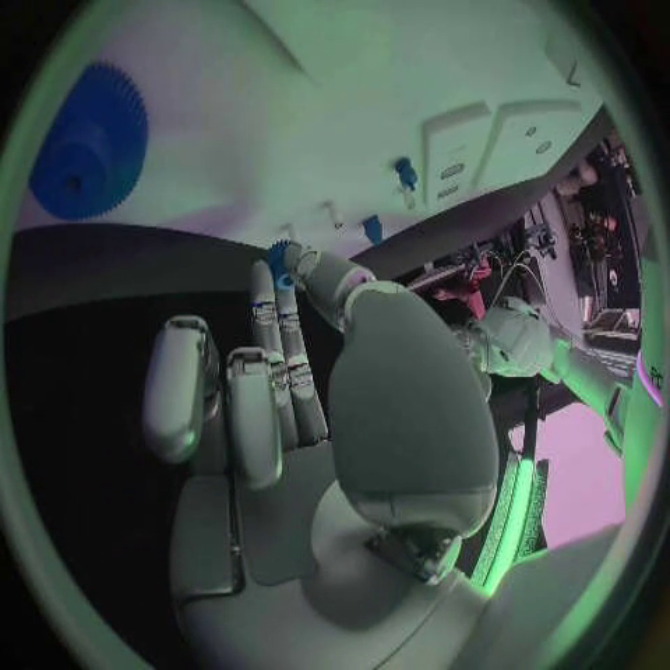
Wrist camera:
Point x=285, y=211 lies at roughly 0.142 metres from the camera.
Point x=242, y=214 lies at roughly 0.124 metres from the camera.
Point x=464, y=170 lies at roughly 0.129 metres from the camera.
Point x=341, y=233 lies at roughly 0.215 metres from the camera.
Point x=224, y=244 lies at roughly 0.151 metres from the camera.
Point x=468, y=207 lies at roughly 0.228 metres from the camera.
